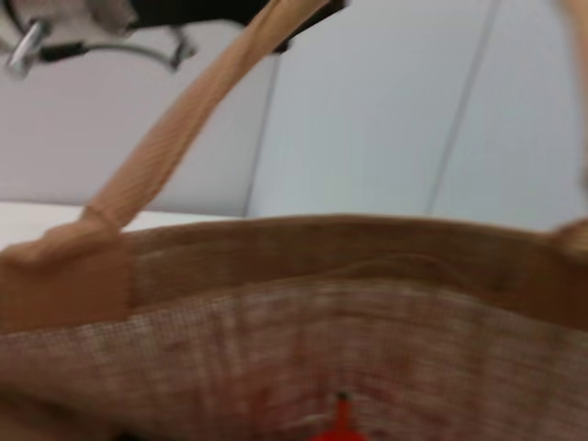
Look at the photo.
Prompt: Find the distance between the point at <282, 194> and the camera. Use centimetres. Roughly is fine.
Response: 82cm.

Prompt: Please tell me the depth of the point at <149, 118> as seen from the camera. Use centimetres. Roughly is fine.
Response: 79cm.

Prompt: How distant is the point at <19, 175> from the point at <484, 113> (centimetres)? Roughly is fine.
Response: 58cm.

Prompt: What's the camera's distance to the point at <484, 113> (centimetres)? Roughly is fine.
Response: 55cm.

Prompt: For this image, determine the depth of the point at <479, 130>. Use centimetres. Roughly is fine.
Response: 55cm.

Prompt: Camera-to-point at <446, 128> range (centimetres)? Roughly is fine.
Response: 58cm.

